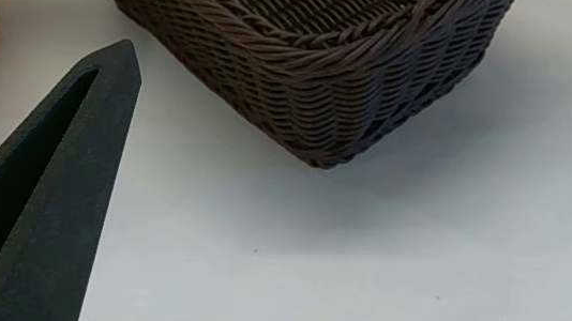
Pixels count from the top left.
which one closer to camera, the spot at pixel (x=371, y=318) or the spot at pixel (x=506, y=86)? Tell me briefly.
The spot at pixel (x=371, y=318) is nearer the lens.
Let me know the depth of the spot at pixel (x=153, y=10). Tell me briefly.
Approximately 16.1 inches.
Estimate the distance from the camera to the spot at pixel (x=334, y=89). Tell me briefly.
About 12.1 inches from the camera.
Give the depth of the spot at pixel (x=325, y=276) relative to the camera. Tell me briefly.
Roughly 12.5 inches.
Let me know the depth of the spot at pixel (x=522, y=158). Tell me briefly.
14.1 inches or so.
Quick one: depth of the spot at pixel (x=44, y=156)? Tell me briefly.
Roughly 3.9 inches.
